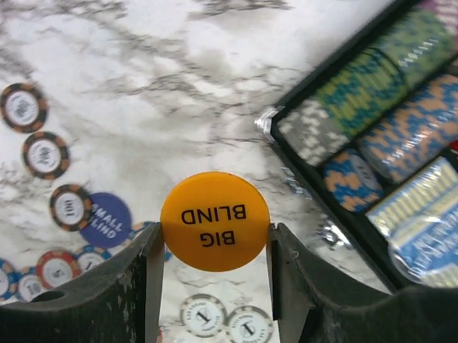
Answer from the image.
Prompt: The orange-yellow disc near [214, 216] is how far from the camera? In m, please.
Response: 0.146 metres

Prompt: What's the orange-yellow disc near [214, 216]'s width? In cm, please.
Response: 4.8 centimetres

